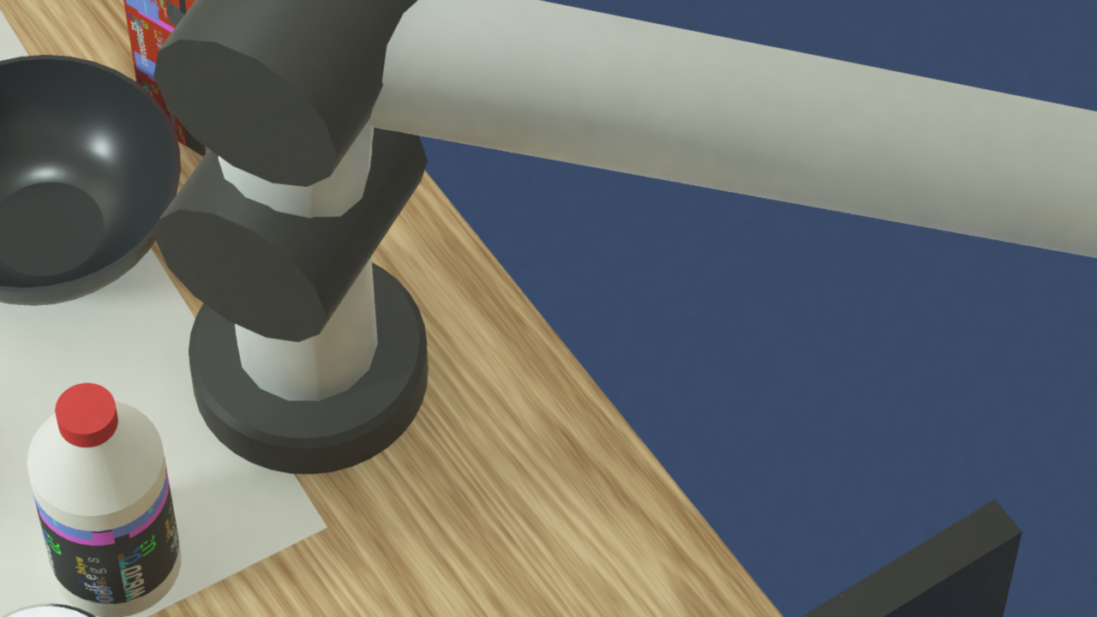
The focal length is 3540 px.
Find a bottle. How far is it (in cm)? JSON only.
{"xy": [104, 504], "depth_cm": 177.2}
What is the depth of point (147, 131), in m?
1.988
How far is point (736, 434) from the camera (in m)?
2.981
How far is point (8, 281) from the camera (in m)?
1.973
